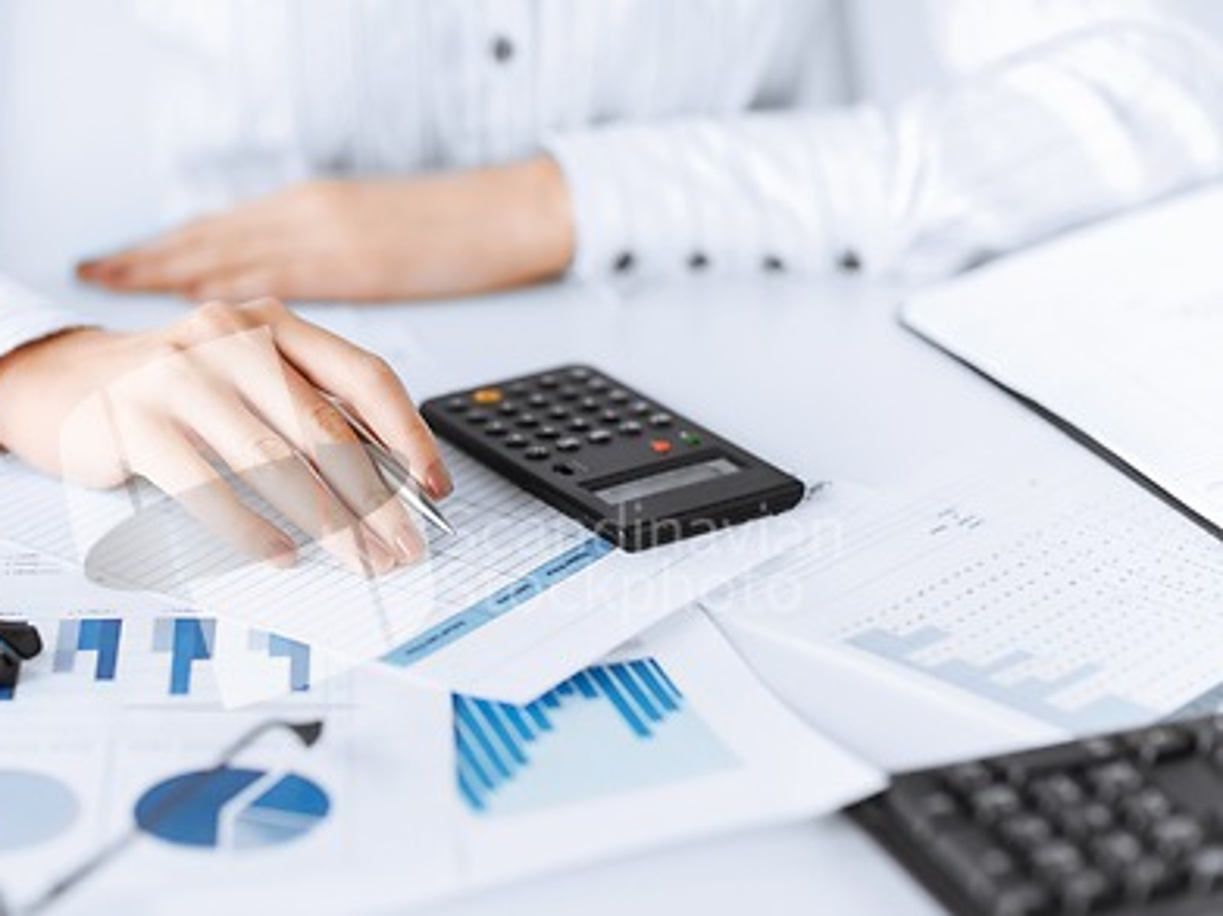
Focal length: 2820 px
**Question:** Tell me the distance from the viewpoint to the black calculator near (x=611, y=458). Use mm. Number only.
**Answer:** 862

